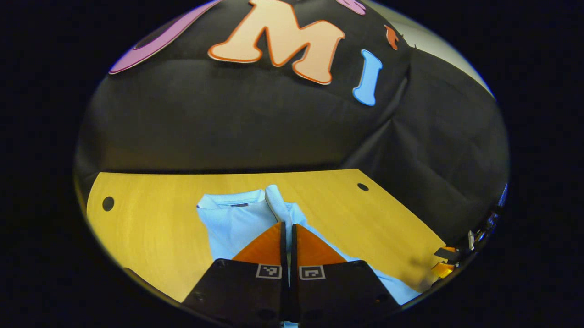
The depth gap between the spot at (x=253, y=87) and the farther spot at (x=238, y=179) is 11 centimeters.
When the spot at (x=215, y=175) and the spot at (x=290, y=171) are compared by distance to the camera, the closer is the spot at (x=215, y=175).
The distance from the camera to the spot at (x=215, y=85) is 22 centimeters.
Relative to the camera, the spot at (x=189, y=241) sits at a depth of 17 centimeters.
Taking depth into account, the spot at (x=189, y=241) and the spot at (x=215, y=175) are 23 centimeters apart.
